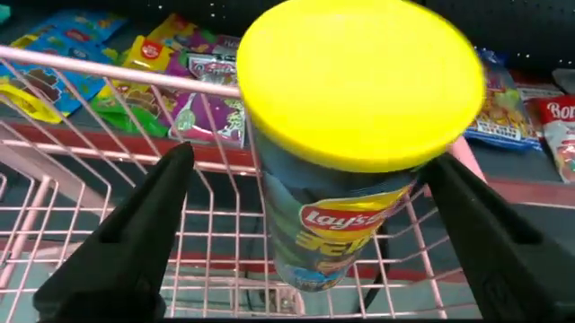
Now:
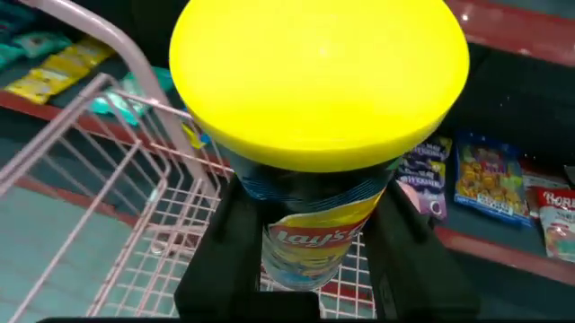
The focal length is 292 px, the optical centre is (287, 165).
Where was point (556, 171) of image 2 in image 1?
[545, 78]
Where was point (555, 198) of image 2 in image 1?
[561, 110]
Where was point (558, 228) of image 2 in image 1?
[570, 146]
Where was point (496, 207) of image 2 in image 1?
[501, 133]
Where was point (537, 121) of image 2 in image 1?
[528, 14]
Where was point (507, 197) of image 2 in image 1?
[510, 118]
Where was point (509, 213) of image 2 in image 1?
[517, 137]
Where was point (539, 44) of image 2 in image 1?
out of view
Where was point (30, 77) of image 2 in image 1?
out of view
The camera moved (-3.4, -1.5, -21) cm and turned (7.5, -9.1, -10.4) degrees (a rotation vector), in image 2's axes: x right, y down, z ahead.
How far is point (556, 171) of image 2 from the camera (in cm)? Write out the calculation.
Same point in image 1: (545, 78)
Lens distortion: small
Corrected for the turn = (545, 78) rotated by (-7.5, 9.1, 10.4) degrees = (645, 166)
Disparity in x = 645 - 556 = 89 px
Pixels from centre = 645 - 287 = 358 px
Depth = (focal length * move right - pixels from centre * move ahead) / disparity = (292 * (-3.4) - 358 * (-21)) / 89 = (-992.8 - (-7518)) / 89 = 6525.2 / 89 = 73.3 cm
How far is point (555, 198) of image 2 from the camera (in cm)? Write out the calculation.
Same point in image 1: (561, 110)
Lens distortion: small
Corrected for the turn = (561, 110) rotated by (-7.5, 9.1, 10.4) degrees = (666, 206)
Disparity in x = 666 - 555 = 111 px
Pixels from centre = 666 - 287 = 379 px
Depth = (focal length * move right - pixels from centre * move ahead) / disparity = (292 * (-3.4) - 379 * (-21)) / 111 = (-992.8 - (-7959)) / 111 = 6966.2 / 111 = 62.8 cm
